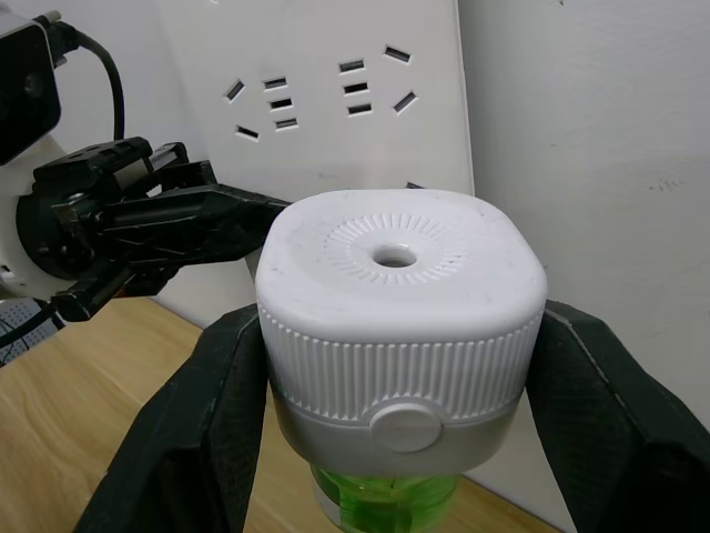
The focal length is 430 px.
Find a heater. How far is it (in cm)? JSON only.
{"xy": [402, 299], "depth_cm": 7.4}
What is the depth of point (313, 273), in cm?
8.0
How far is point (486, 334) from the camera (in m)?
0.071
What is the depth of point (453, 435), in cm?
8.0
